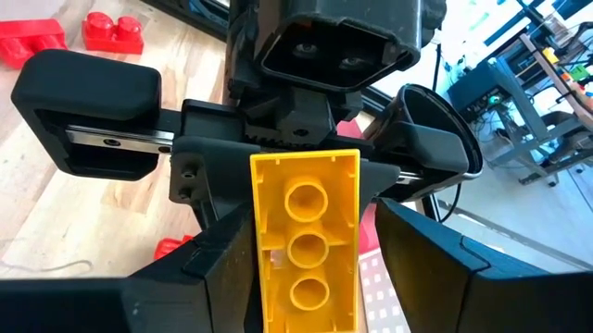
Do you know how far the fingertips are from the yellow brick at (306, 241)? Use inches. approx. 0.6 inches
